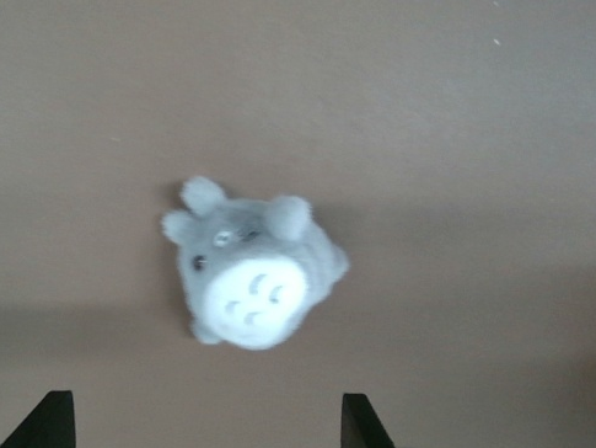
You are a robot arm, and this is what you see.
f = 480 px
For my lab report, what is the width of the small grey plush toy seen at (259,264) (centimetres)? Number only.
9.0
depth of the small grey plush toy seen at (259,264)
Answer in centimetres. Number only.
24.3
